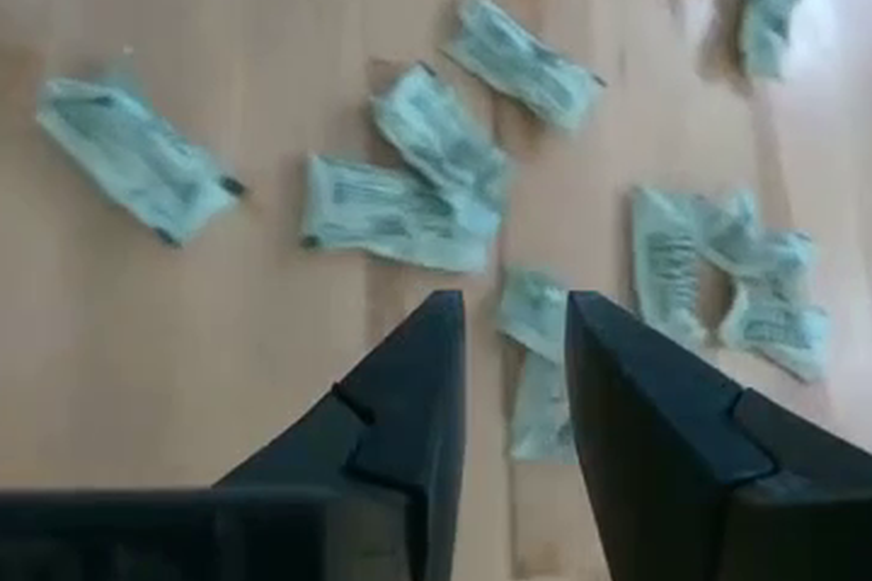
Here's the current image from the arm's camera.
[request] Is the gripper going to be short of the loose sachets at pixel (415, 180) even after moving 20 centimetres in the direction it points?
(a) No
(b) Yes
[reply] a
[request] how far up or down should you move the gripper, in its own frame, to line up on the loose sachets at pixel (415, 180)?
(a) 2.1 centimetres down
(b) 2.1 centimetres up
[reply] a
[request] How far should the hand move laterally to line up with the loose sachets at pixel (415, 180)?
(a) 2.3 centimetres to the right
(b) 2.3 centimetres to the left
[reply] b
